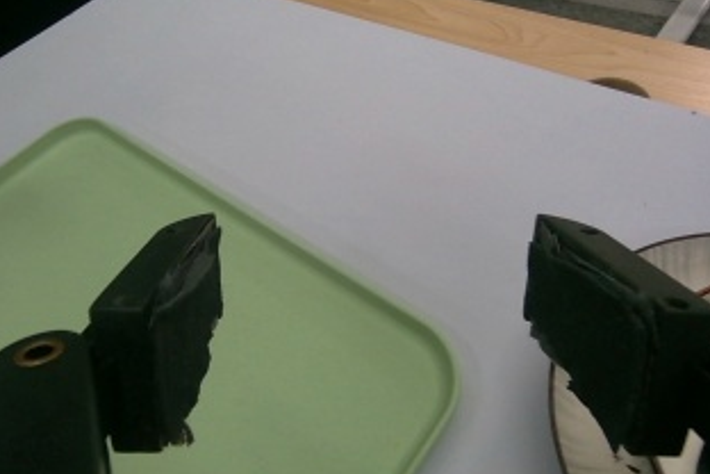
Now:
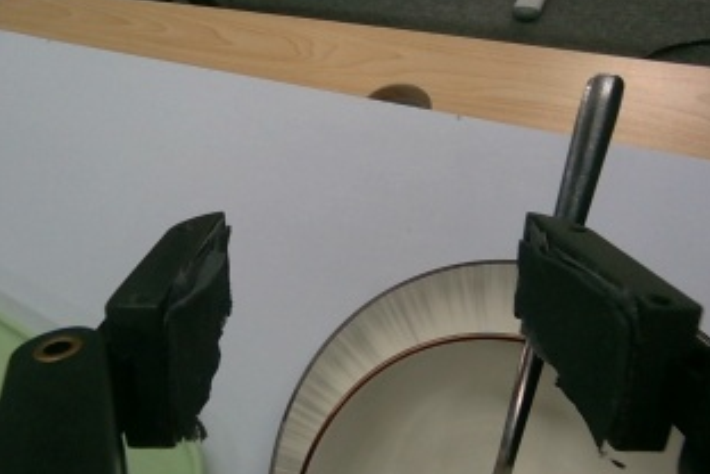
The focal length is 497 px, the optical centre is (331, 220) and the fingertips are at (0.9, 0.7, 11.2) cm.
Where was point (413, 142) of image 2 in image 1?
[645, 127]
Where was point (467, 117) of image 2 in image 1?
[703, 112]
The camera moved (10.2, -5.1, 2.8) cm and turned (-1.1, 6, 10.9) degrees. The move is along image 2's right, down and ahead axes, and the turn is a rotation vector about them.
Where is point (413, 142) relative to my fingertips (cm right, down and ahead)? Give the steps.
In image 1: (645, 127)
Lens distortion: small
With the camera's turn undone = (645, 127) rotated by (1.1, -6, -10.9) degrees = (556, 72)
Parallax in x = 556 − 413 = 143 px
Pixels from centre = 556 − 331 = 225 px
Depth = (focal length × move right − pixels from centre × move ahead) / parallax = (497 × 10.2 − 225 × 2.8) / 143 = (5069.4 − 630) / 143 = 4439.4 / 143 = 31.0 cm
Right of the camera = (x − centre x) × depth / focal length = (413 − 331) × 31.0 / 497 = 5.1 cm
Down from the camera = (y − centre y) × depth / focal length = (142 − 220) × 31.0 / 497 = -4.9 cm
From the fingertips = (right, down, depth) − fingertips = (5.1, -4.9, 31.0) − (0.9, 0.7, 11.2) = (4.2, -5.6, 19.8) cm
If I closed now, would that point be between the fingertips? no
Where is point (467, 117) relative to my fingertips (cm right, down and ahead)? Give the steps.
In image 1: (703, 112)
Lens distortion: small
With the camera's turn undone = (703, 112) rotated by (1.1, -6, -10.9) degrees = (604, 50)
Parallax in x = 604 − 467 = 137 px
Pixels from centre = 604 − 331 = 273 px
Depth = (focal length × move right − pixels from centre × move ahead) / parallax = (497 × 10.2 − 273 × 2.8) / 137 = (5069.4 − 764.4) / 137 = 4305 / 137 = 31.4 cm
Right of the camera = (x − centre x) × depth / focal length = (467 − 331) × 31.4 / 497 = 8.6 cm
Down from the camera = (y − centre y) × depth / focal length = (117 − 220) × 31.4 / 497 = -6.5 cm
From the fingertips = (right, down, depth) − fingertips = (8.6, -6.5, 31.4) − (0.9, 0.7, 11.2) = (7.7, -7.2, 20.2) cm
If I closed now, would that point be between the fingertips? no
